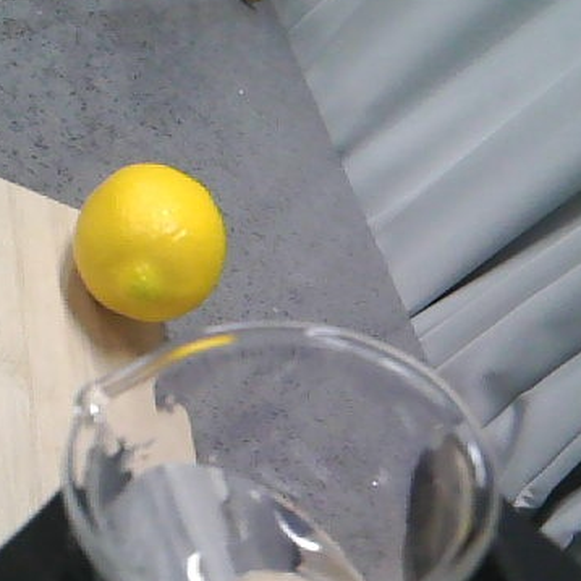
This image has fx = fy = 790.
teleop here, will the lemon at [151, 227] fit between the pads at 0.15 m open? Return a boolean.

True

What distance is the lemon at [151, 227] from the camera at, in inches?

I'd estimate 12.5 in.

